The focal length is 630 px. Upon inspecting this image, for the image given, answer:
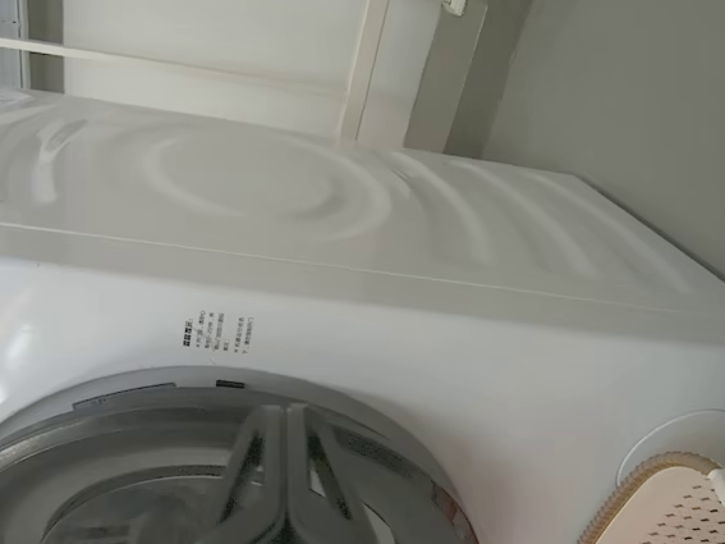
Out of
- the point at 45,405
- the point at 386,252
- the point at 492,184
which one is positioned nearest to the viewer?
the point at 45,405

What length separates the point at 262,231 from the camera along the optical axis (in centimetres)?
51.1

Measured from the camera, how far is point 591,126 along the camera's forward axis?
0.945 m

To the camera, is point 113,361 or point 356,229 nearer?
point 113,361

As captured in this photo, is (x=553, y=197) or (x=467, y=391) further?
(x=553, y=197)

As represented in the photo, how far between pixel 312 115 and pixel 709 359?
1.056m

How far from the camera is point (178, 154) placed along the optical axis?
25.94 inches

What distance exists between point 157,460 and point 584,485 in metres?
0.361

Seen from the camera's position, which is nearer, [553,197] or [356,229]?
[356,229]

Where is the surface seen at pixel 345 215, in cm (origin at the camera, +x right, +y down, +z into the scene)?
(-1.9, -5.0, 59.2)

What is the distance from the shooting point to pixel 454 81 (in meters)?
1.267

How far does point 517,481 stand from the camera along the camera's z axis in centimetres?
53.3

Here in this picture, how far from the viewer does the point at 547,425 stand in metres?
0.511

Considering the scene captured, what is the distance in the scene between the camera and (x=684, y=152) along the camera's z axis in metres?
0.763

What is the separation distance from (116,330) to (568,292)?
350 millimetres

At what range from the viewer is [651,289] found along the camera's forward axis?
580 mm

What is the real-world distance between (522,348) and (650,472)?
15.0 centimetres

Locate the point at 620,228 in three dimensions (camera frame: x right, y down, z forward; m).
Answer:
(0.276, -0.044, 0.753)

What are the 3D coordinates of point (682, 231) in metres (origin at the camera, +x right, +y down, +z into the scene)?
(0.332, -0.039, 0.735)

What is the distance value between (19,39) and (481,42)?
2.935ft

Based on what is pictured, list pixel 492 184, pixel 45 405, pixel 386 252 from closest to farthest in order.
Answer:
pixel 45 405 < pixel 386 252 < pixel 492 184

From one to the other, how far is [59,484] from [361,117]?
1.026 metres

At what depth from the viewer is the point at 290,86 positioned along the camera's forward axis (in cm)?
137.8
